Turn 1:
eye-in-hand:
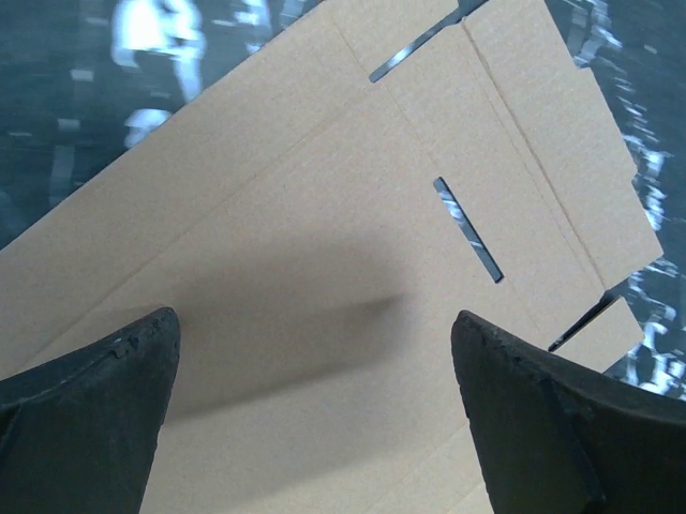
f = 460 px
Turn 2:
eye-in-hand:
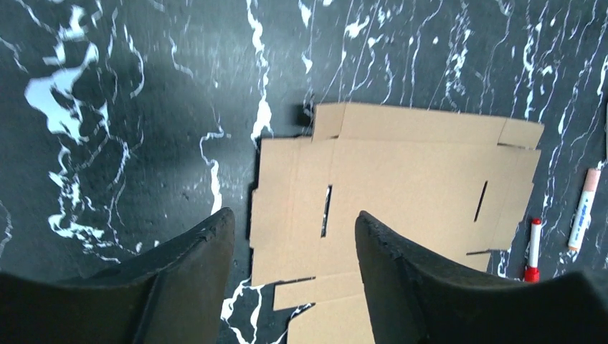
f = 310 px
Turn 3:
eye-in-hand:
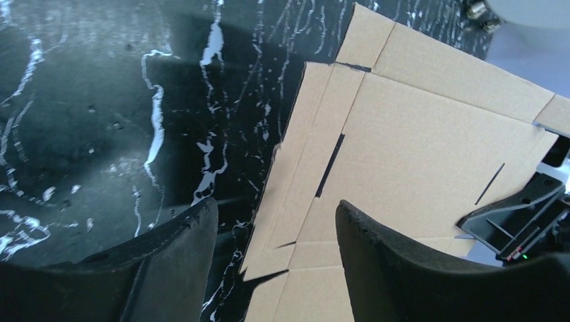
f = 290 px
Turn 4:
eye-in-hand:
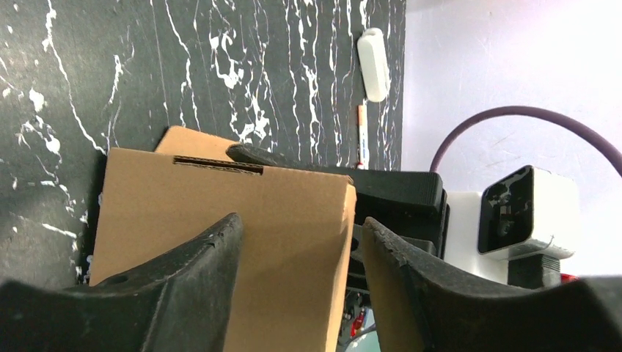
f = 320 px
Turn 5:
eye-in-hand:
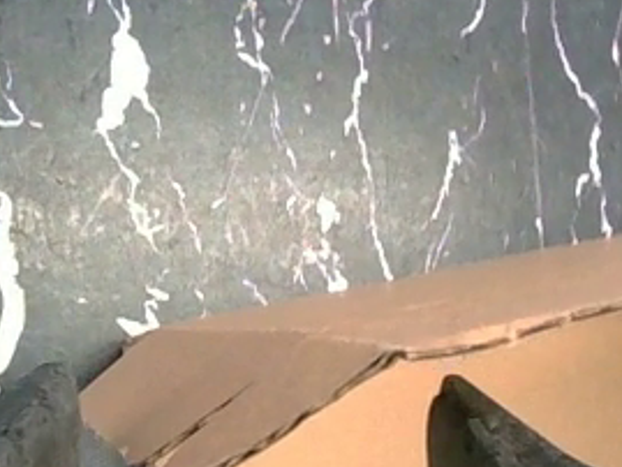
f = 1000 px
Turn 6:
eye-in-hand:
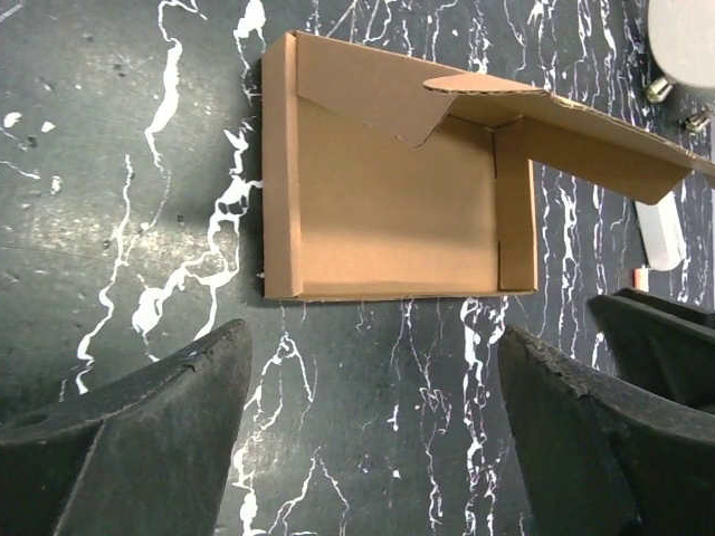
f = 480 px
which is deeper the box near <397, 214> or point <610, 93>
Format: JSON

{"result": "point <610, 93>"}

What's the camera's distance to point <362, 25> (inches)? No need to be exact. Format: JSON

{"result_in": 12}

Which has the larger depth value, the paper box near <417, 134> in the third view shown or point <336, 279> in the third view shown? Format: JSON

{"result": "point <336, 279> in the third view shown"}

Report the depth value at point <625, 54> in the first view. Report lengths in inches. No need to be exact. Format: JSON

{"result_in": 7}

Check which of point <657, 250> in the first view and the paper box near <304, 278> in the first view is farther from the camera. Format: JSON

{"result": "point <657, 250> in the first view"}

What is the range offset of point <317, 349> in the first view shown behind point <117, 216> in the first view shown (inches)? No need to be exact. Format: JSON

{"result_in": 1}

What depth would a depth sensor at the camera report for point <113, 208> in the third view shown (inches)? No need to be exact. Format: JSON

{"result_in": 7}

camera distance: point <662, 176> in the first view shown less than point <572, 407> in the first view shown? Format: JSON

{"result": false}

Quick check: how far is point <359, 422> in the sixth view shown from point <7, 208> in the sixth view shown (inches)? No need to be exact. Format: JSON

{"result_in": 8}

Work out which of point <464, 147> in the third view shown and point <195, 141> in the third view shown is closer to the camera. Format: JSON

{"result": "point <195, 141> in the third view shown"}

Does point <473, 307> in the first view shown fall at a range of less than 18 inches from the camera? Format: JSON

{"result": true}

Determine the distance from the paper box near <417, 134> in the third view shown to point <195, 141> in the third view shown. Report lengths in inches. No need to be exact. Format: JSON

{"result_in": 6}

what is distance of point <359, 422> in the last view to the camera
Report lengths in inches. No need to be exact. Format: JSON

{"result_in": 11}

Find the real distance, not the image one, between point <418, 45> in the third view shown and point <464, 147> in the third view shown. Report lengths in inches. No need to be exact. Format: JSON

{"result_in": 5}

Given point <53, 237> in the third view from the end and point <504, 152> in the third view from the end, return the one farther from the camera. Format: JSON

{"result": "point <504, 152> in the third view from the end"}

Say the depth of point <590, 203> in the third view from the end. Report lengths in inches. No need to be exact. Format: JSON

{"result_in": 23}

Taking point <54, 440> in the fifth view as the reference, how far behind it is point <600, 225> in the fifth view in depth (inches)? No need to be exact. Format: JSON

{"result_in": 8}

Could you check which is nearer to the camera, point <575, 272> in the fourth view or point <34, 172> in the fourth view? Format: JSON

{"result": "point <34, 172> in the fourth view"}

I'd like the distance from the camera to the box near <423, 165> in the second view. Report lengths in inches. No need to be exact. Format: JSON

{"result_in": 12}

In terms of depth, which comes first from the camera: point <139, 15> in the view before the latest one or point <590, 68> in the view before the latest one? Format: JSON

{"result": "point <139, 15> in the view before the latest one"}

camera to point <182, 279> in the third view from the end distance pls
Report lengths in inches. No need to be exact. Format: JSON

{"result_in": 3}

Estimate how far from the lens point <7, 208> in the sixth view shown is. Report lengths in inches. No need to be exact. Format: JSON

{"result_in": 8}

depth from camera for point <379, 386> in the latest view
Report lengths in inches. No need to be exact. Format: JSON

{"result_in": 12}

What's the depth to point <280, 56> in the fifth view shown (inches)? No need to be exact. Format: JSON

{"result_in": 12}

